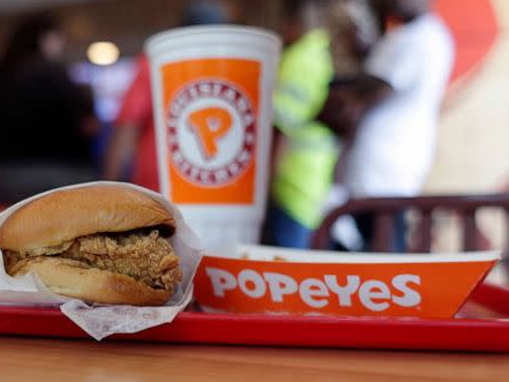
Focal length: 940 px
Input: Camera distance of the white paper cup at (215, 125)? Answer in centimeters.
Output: 70.9 cm
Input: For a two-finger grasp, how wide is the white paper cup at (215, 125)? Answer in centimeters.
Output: 8.9 cm
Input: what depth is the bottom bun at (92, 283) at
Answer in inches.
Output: 21.9 in
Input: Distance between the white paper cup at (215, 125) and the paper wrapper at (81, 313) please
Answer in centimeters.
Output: 22.2 cm
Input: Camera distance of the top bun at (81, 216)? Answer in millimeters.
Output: 559 mm
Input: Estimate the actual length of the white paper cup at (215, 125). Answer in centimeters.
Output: 16.8 cm
